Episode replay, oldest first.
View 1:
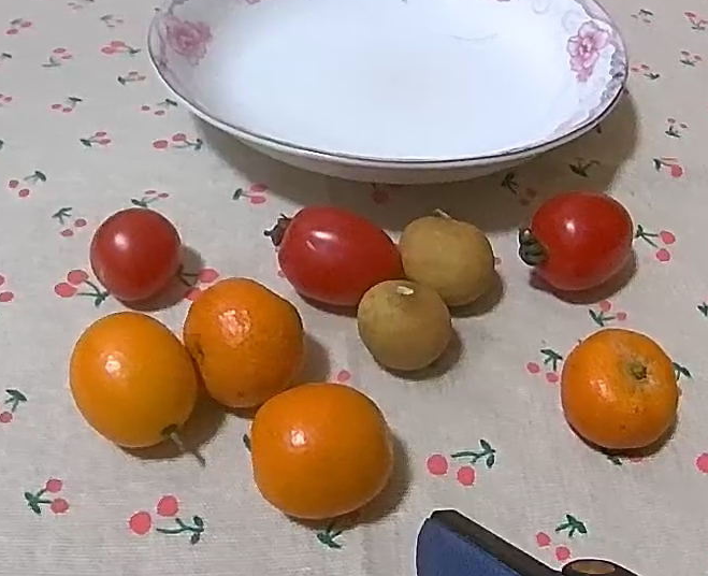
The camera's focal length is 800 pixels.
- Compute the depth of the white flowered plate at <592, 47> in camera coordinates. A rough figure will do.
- It's 311 millimeters away.
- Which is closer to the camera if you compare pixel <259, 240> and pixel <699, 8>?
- pixel <259, 240>
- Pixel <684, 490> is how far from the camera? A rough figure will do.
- Looks like 212 millimeters.
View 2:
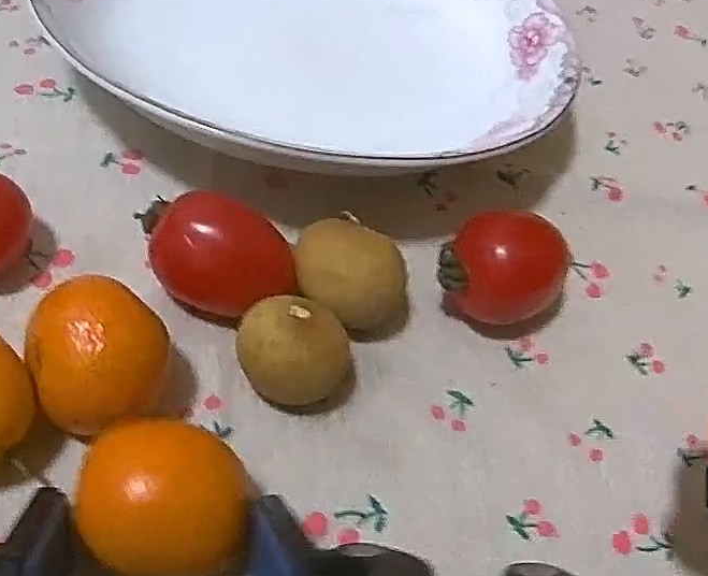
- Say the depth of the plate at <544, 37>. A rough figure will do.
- The depth is 278 millimeters.
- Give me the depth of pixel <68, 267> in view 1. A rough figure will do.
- 259 millimeters or so.
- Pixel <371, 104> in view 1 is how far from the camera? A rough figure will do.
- I'd say 315 millimeters.
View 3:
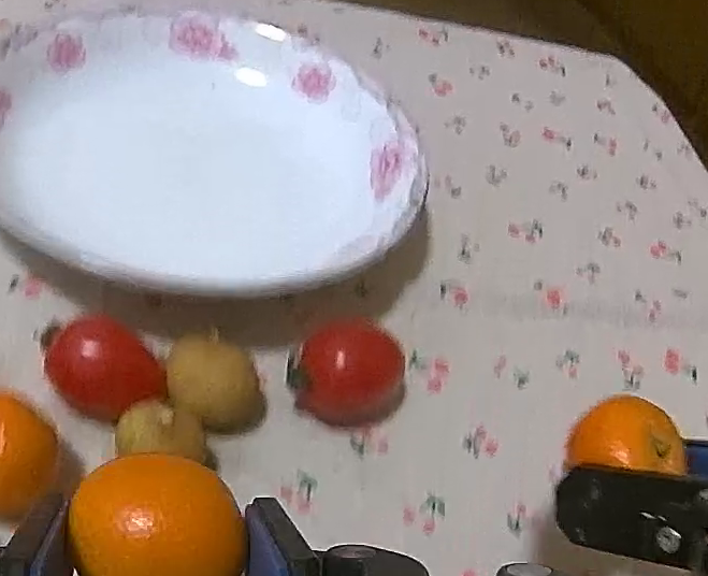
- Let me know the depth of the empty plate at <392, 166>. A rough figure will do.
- Looks like 330 millimeters.
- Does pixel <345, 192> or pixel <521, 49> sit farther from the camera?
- Looks like pixel <521, 49>.
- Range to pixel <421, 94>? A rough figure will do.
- 431 millimeters, roughly.
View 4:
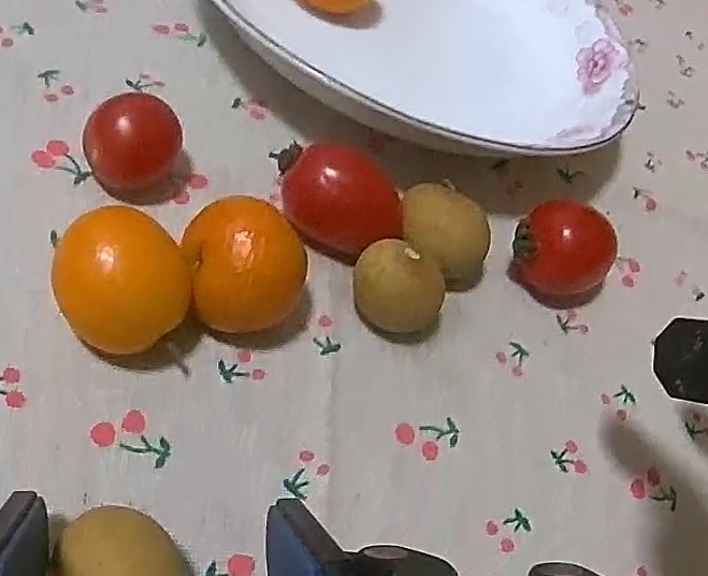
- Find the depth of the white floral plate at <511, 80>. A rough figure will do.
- 322 millimeters, roughly.
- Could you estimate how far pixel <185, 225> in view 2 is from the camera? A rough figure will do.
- 192 millimeters.
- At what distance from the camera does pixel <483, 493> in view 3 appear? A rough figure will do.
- Close to 264 millimeters.
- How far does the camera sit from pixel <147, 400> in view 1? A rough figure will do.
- The depth is 199 millimeters.
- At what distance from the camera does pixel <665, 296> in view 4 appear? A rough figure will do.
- Around 292 millimeters.
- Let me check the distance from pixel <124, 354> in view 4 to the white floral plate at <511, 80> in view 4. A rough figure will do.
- Roughly 207 millimeters.
